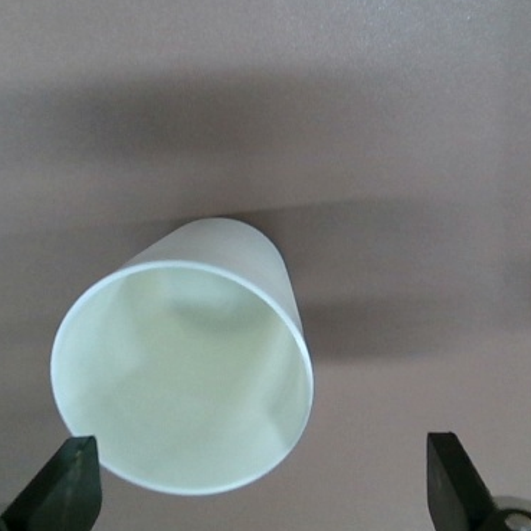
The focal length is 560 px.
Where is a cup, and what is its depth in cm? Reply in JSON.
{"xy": [179, 360], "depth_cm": 21.7}
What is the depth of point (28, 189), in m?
0.223
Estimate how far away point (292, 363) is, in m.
0.192
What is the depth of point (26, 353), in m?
0.245
